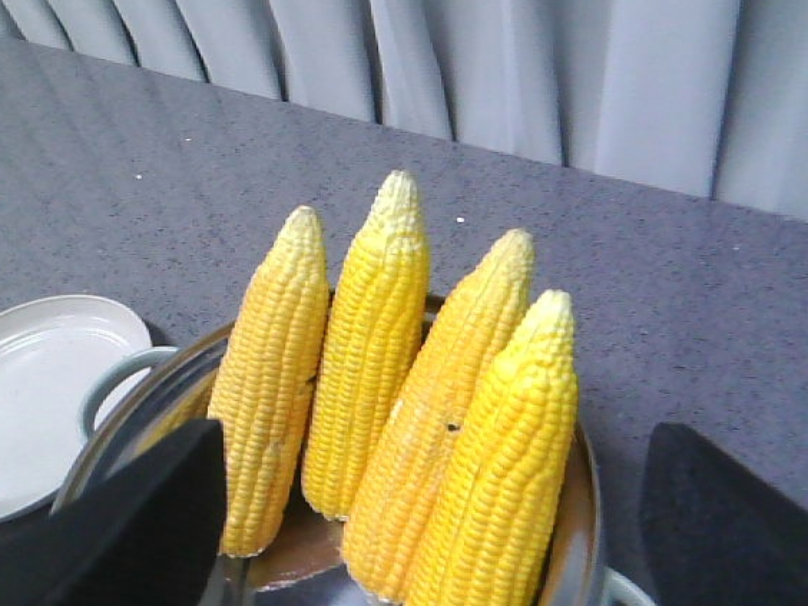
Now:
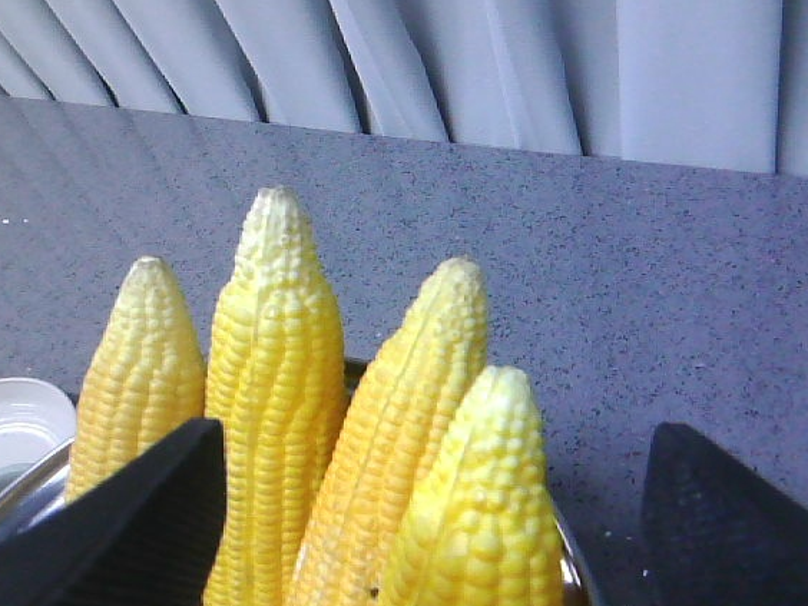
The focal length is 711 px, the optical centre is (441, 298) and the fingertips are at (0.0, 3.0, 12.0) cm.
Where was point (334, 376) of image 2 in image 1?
[422, 298]
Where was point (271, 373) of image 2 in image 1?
[389, 289]
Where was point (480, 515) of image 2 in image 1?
[538, 368]
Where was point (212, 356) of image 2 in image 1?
[347, 275]
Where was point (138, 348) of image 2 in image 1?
[296, 266]
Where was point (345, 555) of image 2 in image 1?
[434, 403]
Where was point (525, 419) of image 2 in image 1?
[568, 318]
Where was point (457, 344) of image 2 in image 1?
[516, 281]
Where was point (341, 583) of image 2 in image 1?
[429, 421]
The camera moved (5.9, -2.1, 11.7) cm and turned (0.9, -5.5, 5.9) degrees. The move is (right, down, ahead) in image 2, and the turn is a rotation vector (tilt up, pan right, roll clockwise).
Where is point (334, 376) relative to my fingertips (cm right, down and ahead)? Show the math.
In image 1: (422, 298)
Lens distortion: small
With the camera's turn undone = (422, 298) rotated by (-0.9, 5.5, -5.9) degrees = (491, 308)
Disparity in x = 491 - 334 = 157 px
Pixels from centre = 491 - 441 = 50 px
Depth = (focal length * move right - pixels from centre * move ahead) / disparity = (711 * 5.9 - 50 * 11.7) / 157 = (4194.9 - 585) / 157 = 3609.9 / 157 = 23.0 cm
Right of the camera = (x - centre x) * depth / focal length = (334 - 441) * 23.0 / 711 = -3.5 cm
Down from the camera = (y - centre y) * depth / focal length = (376 - 298) * 23.0 / 711 = 2.5 cm
Offset = (right, down, depth) - fingertips = (-3.5, 2.5, 23.0) - (0.0, 3.0, 12.0) = (-3.5, -0.5, 11.0) cm
Between the fingers? no
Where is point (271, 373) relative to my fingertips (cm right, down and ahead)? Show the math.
In image 1: (389, 289)
Lens distortion: small
With the camera's turn undone = (389, 289) rotated by (-0.9, 5.5, -5.9) degrees = (457, 302)
Disparity in x = 457 - 271 = 186 px
Pixels from centre = 457 - 441 = 16 px
Depth = (focal length * move right - pixels from centre * move ahead) / disparity = (711 * 5.9 - 16 * 11.7) / 186 = (4194.9 - 187.2) / 186 = 4007.7 / 186 = 21.5 cm
Right of the camera = (x - centre x) * depth / focal length = (271 - 441) * 21.5 / 711 = -5.1 cm
Down from the camera = (y - centre y) * depth / focal length = (373 - 298) * 21.5 / 711 = 2.3 cm
Offset = (right, down, depth) - fingertips = (-5.1, 2.3, 21.5) - (0.0, 3.0, 12.0) = (-5.1, -0.7, 9.5) cm
Between the fingers? no
